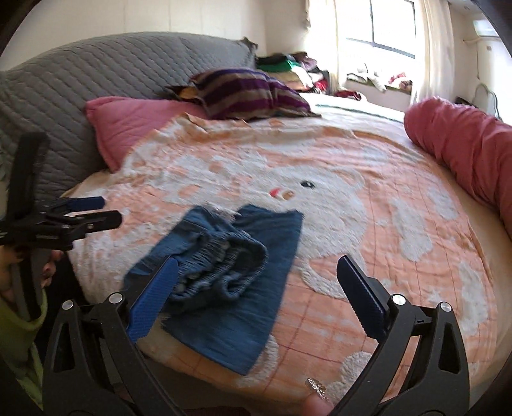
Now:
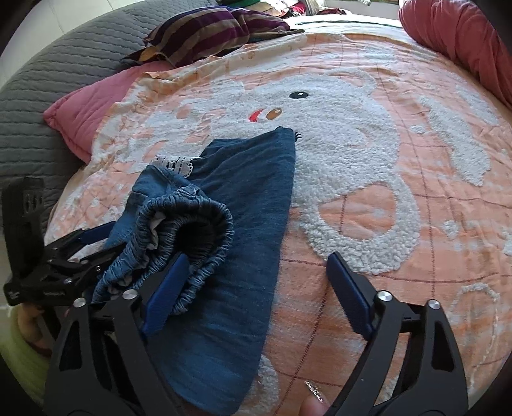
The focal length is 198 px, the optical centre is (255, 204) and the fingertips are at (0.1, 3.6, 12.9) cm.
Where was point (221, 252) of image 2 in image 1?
[259, 270]
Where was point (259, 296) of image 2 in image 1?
[276, 298]
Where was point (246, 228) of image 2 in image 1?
[270, 262]
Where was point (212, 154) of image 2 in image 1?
[248, 214]
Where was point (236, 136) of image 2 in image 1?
[261, 205]
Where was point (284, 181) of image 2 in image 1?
[294, 242]
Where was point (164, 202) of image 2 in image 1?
[235, 236]
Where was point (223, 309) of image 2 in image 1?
[252, 303]
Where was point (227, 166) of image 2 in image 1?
[259, 225]
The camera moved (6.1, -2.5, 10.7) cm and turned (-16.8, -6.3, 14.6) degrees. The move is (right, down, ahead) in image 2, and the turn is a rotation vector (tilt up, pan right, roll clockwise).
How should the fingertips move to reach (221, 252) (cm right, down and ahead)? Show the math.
In image 1: (259, 270)
Lens distortion: small
Corrected for the turn = (259, 270) rotated by (16.8, 6.3, -14.6) degrees = (289, 205)
Parallax in x = 289 − 221 = 68 px
Pixels from centre = 289 − 255 = 34 px
Depth = (focal length × move right − pixels from centre × move ahead) / parallax = (198 × 6.1 − 34 × 10.7) / 68 = (1207.8 − 363.8) / 68 = 844 / 68 = 12.4 cm
Right of the camera = (x − centre x) × depth / focal length = (221 − 255) × 12.4 / 198 = -2.1 cm
Down from the camera = (y − centre y) × depth / focal length = (252 − 204) × 12.4 / 198 = 3.0 cm
Offset = (right, down, depth) − fingertips = (-2.1, 3.0, 12.4) − (0.1, 3.6, 12.9) = (-2.2, -0.6, -0.5) cm
Would closing now pinch that exact spot? maybe
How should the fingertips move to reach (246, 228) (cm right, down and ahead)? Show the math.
In image 1: (270, 262)
Lens distortion: small
Corrected for the turn = (270, 262) rotated by (16.8, 6.3, -14.6) degrees = (298, 195)
Parallax in x = 298 − 246 = 52 px
Pixels from centre = 298 − 255 = 43 px
Depth = (focal length × move right − pixels from centre × move ahead) / parallax = (198 × 6.1 − 43 × 10.7) / 52 = (1207.8 − 460.1) / 52 = 747.7 / 52 = 14.4 cm
Right of the camera = (x − centre x) × depth / focal length = (246 − 255) × 14.4 / 198 = -0.7 cm
Down from the camera = (y − centre y) × depth / focal length = (228 − 204) × 14.4 / 198 = 1.7 cm
Offset = (right, down, depth) − fingertips = (-0.7, 1.7, 14.4) − (0.1, 3.6, 12.9) = (-0.8, -1.9, 1.5) cm
Would closing now pinch that exact spot? no
